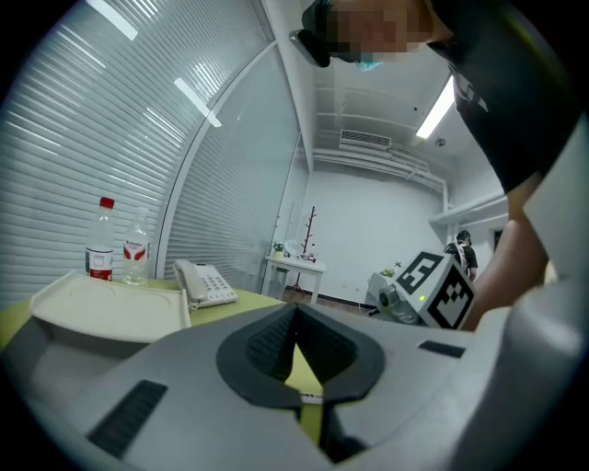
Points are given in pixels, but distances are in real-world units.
The spot at pixel 267,201 and the spot at pixel 333,269 are 6.5 ft apart.
From where the picture was taken, the spot at pixel 202,132 is about 1.5 ft away.
The distance between the lens and the spot at pixel 276,237 is 5.3 ft.
The distance separating the spot at pixel 276,237 and the spot at pixel 202,132 is roughly 4.2 ft.
The distance from the camera to the spot at pixel 255,215 is 3.5 ft.
The depth at the spot at pixel 202,278 is 1.3 ft.
The depth gap between the spot at pixel 267,201 and the farther spot at pixel 378,141 is 2.2 ft.
The distance from the camera to the spot at pixel 333,269 comes out to 8.6 ft.
